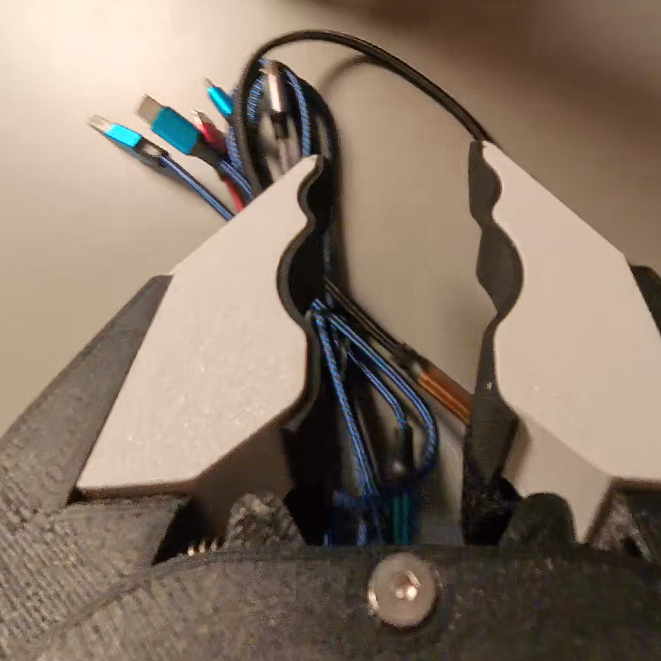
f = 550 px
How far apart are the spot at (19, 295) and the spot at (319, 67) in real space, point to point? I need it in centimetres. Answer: approximately 13.6 centimetres
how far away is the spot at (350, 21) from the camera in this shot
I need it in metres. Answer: approximately 0.192 metres
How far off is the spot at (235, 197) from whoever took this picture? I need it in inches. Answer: approximately 7.6 inches
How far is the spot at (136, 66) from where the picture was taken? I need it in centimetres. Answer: approximately 21.1 centimetres
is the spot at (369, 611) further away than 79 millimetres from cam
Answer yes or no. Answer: no
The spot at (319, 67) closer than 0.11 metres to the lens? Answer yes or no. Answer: no
